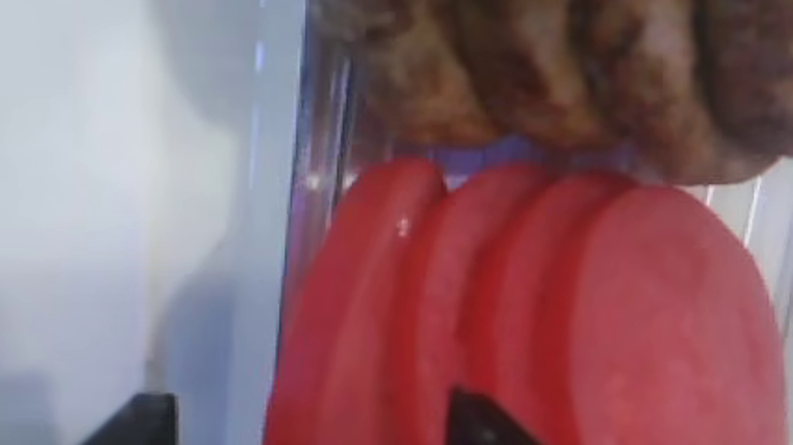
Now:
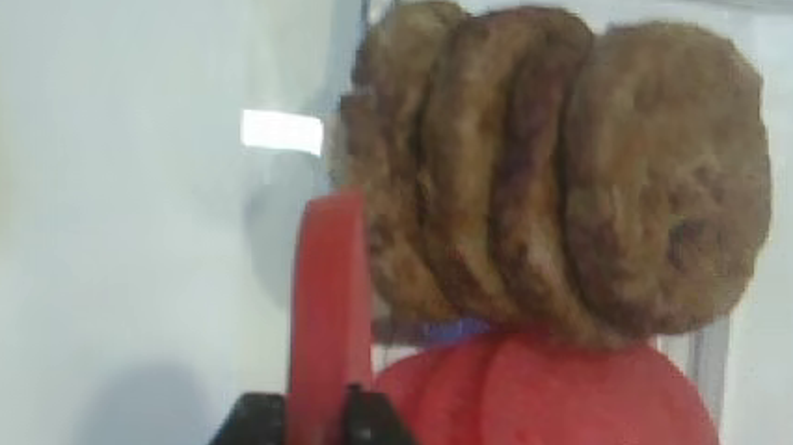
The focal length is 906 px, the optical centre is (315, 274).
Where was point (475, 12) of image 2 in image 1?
out of view
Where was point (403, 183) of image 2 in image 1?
out of view
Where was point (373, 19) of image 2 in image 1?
out of view
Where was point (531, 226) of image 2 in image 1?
out of view
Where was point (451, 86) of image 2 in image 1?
out of view
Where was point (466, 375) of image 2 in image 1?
[506, 228]
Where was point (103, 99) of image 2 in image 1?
out of view
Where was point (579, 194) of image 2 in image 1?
out of view
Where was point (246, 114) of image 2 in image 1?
out of view
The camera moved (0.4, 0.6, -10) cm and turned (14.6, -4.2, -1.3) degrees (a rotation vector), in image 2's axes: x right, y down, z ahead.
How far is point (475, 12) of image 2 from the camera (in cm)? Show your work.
Match in image 1: out of view, so can't triangulate
Depth ≈ 25.7 cm
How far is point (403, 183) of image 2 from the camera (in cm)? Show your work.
Match in image 1: out of view, so can't triangulate
Depth ≈ 24.1 cm
